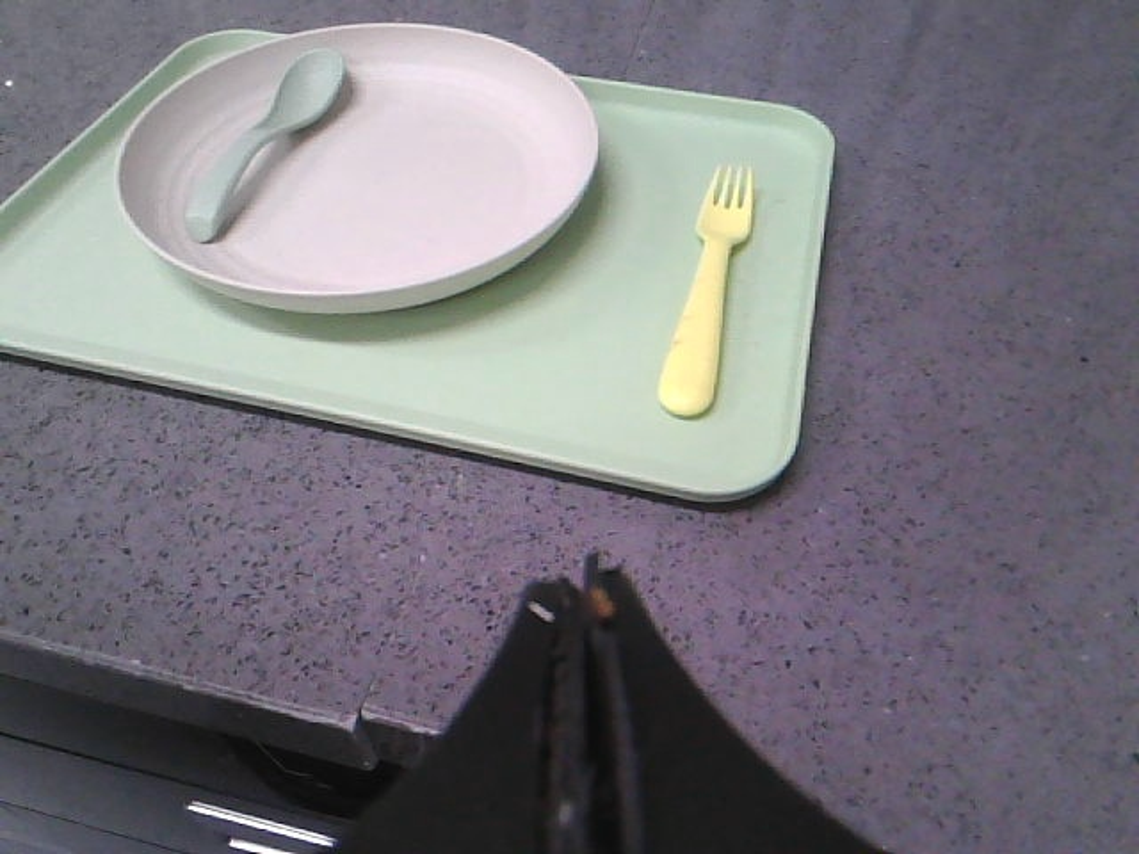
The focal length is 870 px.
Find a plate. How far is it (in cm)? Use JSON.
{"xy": [428, 178], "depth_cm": 44.4}
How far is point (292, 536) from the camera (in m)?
0.31
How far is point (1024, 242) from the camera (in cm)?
41.8
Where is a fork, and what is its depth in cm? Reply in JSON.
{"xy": [703, 294], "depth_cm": 38.1}
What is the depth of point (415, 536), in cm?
31.3
